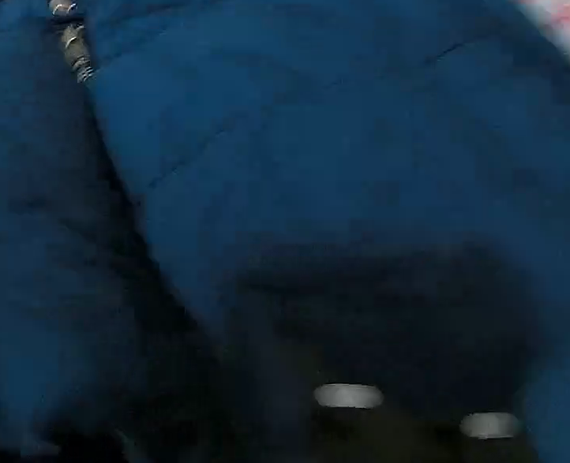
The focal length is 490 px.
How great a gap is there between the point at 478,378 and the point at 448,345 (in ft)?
0.05

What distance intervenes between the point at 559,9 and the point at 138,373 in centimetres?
43.1

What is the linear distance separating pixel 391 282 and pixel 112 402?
7.4cm

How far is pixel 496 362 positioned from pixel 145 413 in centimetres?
9.4

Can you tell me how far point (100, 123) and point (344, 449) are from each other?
143mm

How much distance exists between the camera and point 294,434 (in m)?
0.07

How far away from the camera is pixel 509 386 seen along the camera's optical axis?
0.410ft

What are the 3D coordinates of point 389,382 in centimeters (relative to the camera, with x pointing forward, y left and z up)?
(11.6, -2.7, -3.7)

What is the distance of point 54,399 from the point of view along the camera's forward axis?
90mm

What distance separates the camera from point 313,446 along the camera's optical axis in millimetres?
67

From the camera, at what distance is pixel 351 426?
2.81 inches

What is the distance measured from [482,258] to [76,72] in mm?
169

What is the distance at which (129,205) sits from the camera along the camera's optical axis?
0.471ft

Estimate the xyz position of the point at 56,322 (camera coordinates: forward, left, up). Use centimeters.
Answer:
(10.0, 5.1, -2.2)

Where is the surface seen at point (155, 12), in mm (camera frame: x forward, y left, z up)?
(211, 59, 106)

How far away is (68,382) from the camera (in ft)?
0.30

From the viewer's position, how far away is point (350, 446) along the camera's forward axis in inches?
2.63

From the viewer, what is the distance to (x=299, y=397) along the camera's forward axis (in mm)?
78
